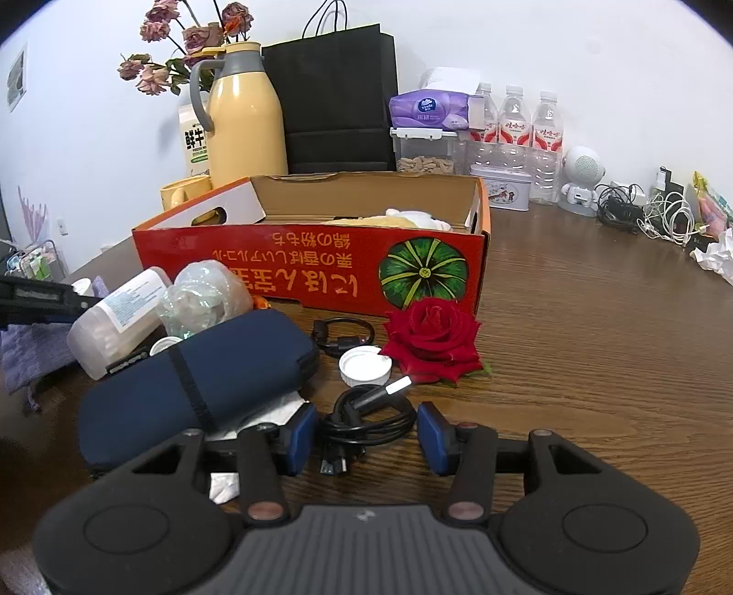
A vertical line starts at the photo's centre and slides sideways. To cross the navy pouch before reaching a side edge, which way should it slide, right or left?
left
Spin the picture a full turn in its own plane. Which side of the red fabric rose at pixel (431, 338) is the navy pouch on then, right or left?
left
